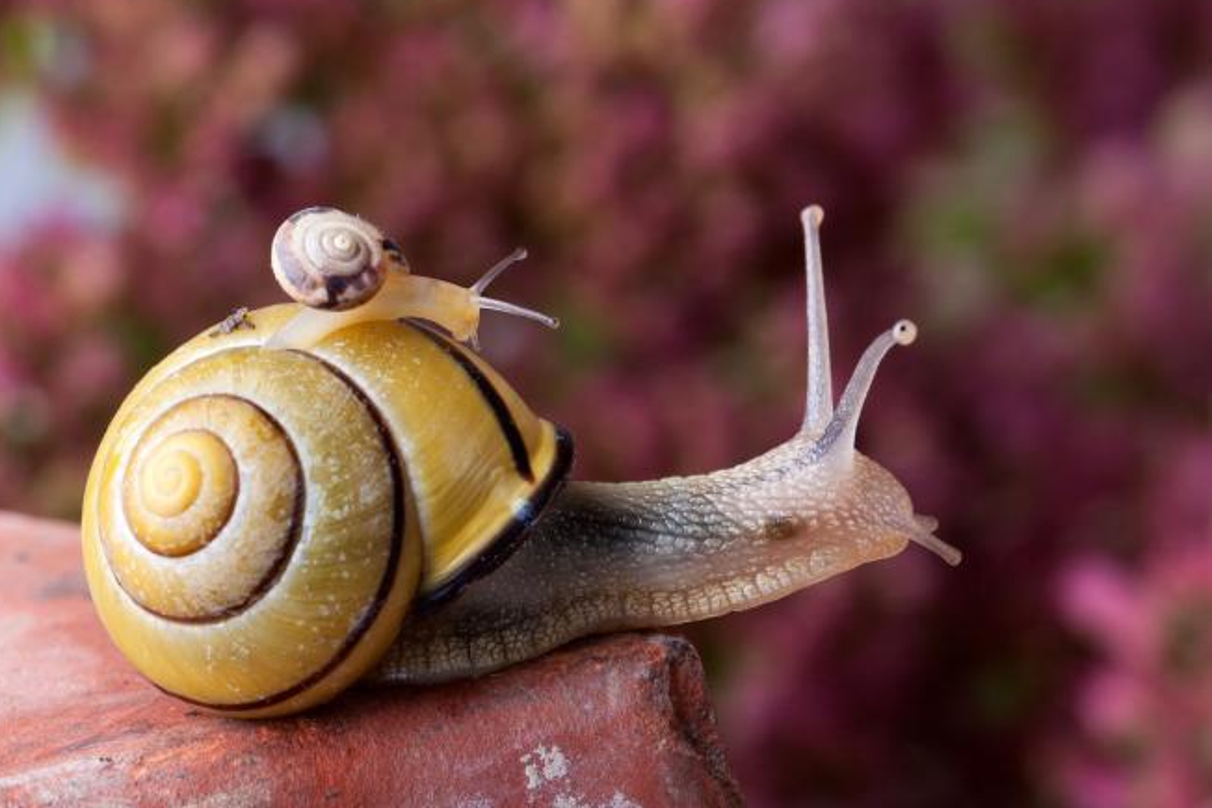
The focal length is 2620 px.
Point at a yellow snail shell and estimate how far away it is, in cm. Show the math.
Location: (303, 506)
Edge pixels: (95, 602), (523, 405)
Apparent size = √((523 − 95)² + (602 − 405)²) = 471 px
Physical size ≈ 2.2 cm
Distance from the camera = focal length × physical size / apparent size = 2620 × 2.2 / 471 = 12.2 cm
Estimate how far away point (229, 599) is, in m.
0.121
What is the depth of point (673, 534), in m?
0.129
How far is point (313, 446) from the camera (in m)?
0.122
